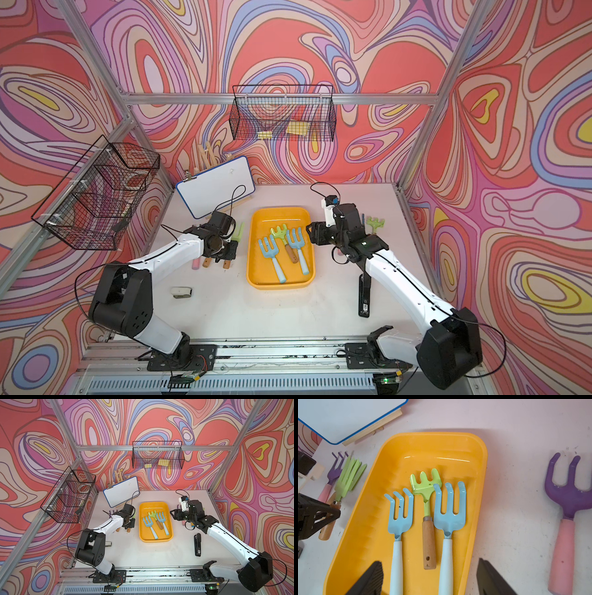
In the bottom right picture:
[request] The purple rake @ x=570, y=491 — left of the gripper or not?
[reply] nope
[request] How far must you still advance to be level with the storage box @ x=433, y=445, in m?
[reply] 0.301 meters forward.
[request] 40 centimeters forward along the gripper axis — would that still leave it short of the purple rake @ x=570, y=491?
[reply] nope
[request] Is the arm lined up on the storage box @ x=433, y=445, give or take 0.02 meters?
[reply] yep
